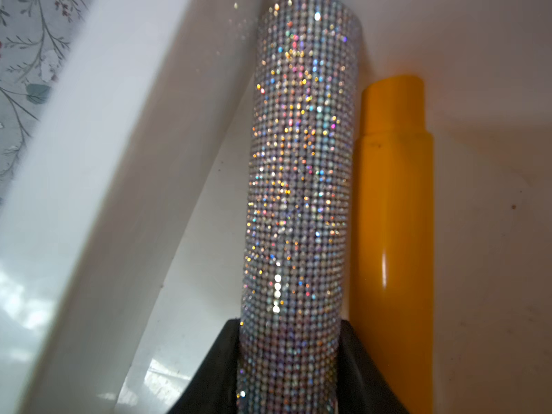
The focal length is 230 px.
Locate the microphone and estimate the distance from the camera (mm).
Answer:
(299, 180), 67 mm

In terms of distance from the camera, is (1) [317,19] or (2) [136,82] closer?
(2) [136,82]

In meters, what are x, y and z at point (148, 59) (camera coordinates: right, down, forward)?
(-0.021, -0.023, 0.039)

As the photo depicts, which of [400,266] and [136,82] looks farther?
[400,266]

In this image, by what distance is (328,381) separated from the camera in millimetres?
70

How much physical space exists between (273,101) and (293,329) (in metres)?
0.062

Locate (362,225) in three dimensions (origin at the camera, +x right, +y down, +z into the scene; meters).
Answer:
(0.033, 0.007, 0.086)

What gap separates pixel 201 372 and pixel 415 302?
0.231ft

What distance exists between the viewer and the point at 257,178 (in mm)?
72

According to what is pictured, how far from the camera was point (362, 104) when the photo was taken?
0.087 meters

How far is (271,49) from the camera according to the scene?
0.068 meters

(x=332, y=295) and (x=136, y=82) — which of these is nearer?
(x=136, y=82)

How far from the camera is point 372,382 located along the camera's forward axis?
0.060m

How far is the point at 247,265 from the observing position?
0.246 ft

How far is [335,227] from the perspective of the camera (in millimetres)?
71

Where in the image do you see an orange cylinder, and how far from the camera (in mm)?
[392,214], 81 mm

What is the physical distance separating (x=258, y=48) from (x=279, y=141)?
0.029m

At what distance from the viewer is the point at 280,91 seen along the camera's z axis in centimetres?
6.7

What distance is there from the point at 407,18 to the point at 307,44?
31 mm
